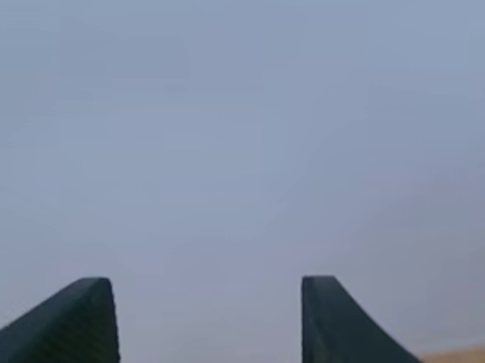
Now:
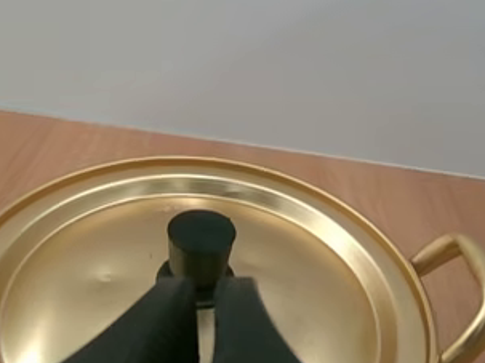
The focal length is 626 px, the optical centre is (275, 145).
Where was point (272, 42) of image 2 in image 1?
[251, 318]
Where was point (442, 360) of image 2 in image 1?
out of view
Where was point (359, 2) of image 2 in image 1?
[333, 272]
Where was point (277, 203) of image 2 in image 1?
out of view
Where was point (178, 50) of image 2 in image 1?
[155, 344]
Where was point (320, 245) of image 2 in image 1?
out of view
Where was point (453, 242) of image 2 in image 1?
out of view
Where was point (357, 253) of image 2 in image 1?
out of view
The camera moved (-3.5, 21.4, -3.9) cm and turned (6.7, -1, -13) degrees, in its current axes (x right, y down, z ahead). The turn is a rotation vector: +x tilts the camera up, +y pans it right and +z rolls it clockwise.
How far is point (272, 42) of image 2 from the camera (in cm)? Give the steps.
In image 1: (251, 318)
Lens distortion: small
Without the rotation = (251, 318) rotated by (-6.7, 1, 13) degrees = (213, 390)
Parallax in y = 390 - 42 = 348 px
Pixels from centre = 390 - 145 = 245 px
Depth = (focal length * move down - pixels from centre * move ahead) / parallax = (626 * 21.4 - 245 * (-3.9)) / 348 = (13396.4 - (-955.5)) / 348 = 14351.9 / 348 = 41.2 cm
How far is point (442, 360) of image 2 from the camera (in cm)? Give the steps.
In image 1: out of view, so can't triangulate
Depth by eye ~ 20.8 cm
